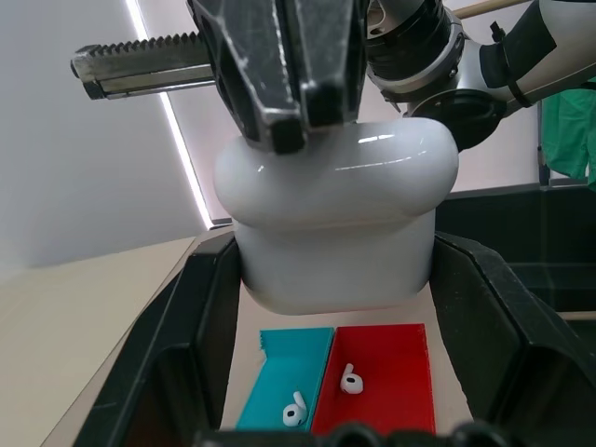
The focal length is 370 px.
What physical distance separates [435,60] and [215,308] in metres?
0.242

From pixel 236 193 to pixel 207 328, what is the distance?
25mm

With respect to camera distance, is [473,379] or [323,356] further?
[323,356]

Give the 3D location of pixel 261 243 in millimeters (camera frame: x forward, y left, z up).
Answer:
(86, 9, -4)

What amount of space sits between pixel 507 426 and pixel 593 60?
27.6cm

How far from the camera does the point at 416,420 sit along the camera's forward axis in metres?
0.247

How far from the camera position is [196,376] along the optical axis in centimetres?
6.2

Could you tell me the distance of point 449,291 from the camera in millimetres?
83

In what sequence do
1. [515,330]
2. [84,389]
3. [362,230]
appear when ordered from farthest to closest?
1. [84,389]
2. [362,230]
3. [515,330]

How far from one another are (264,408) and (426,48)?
0.288 meters

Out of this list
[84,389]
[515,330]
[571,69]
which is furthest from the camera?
[84,389]

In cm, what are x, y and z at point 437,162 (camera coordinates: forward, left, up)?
(7.0, -2.7, 1.2)

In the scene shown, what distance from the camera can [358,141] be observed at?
7.0 centimetres

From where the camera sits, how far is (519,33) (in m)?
0.248

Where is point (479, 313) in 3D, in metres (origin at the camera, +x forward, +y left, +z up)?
(0.069, -0.035, -0.017)

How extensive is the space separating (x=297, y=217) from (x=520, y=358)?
46 mm

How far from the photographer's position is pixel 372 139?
7.0 centimetres

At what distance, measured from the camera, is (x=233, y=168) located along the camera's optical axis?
6.9 cm

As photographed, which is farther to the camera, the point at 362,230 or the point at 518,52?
the point at 518,52

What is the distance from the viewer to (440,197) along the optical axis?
7.3cm

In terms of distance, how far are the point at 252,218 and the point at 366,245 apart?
0.090 feet

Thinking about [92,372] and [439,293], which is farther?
[92,372]

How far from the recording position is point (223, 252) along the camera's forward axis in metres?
0.082
